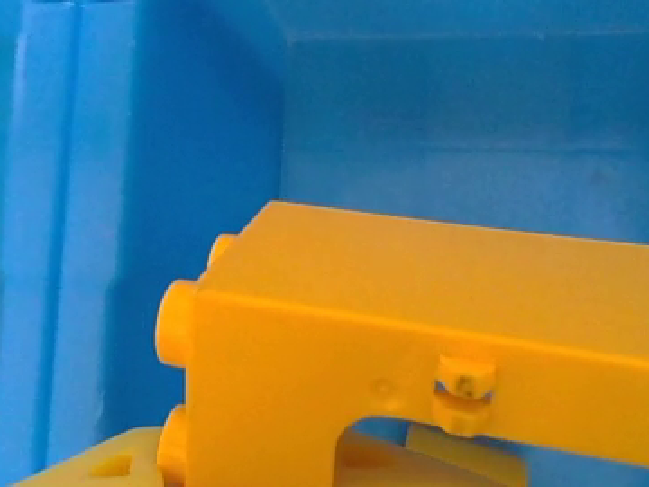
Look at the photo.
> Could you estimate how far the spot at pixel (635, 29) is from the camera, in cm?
19.9 cm
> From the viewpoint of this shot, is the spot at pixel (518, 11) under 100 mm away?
no
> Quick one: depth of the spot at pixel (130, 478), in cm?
7.5 cm
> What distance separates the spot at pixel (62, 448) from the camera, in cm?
10.9 cm
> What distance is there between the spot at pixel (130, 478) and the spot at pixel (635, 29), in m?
0.182 m
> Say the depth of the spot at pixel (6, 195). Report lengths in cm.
11.2 cm
